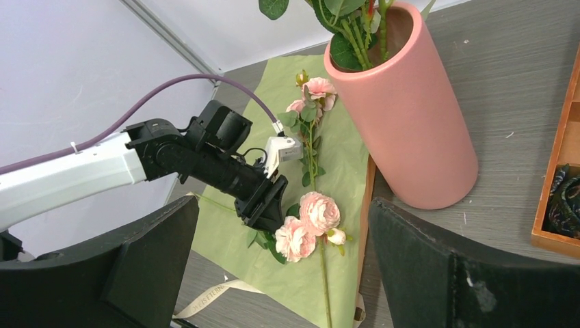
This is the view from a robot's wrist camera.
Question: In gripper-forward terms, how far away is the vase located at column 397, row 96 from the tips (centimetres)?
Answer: 12.4 centimetres.

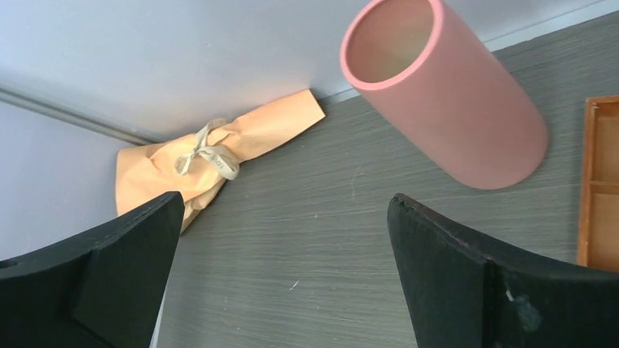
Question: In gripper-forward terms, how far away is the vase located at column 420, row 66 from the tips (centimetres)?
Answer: 12.1 centimetres.

